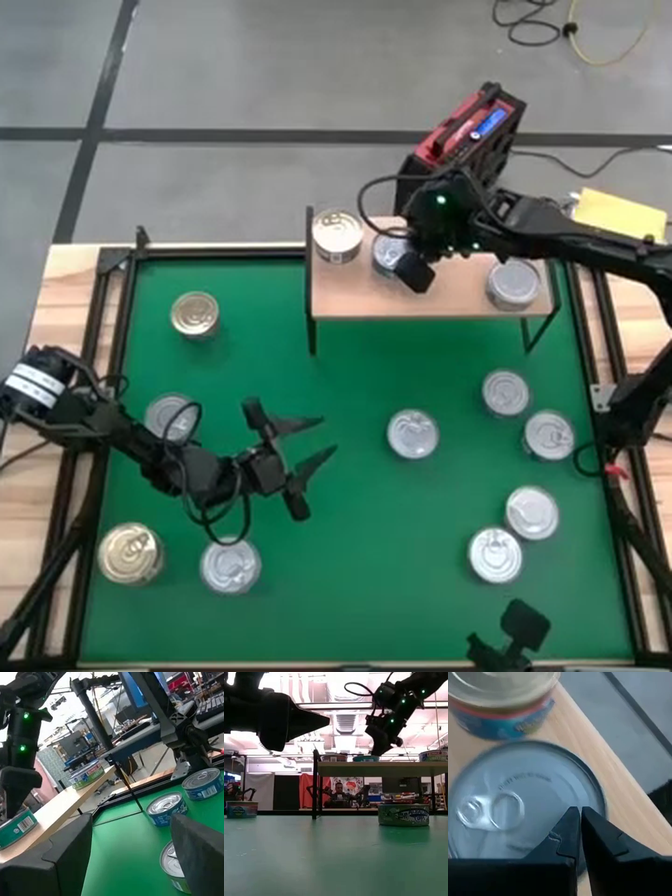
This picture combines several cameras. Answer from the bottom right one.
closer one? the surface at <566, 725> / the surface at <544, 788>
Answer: surface at <544, 788>
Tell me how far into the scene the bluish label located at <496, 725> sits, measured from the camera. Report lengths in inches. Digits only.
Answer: 5.2
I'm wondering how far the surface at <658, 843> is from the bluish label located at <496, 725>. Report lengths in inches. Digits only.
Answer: 5.5
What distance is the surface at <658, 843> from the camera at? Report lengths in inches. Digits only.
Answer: 5.7
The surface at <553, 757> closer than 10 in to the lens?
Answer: yes
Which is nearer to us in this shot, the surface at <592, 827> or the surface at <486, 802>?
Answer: surface at <592, 827>
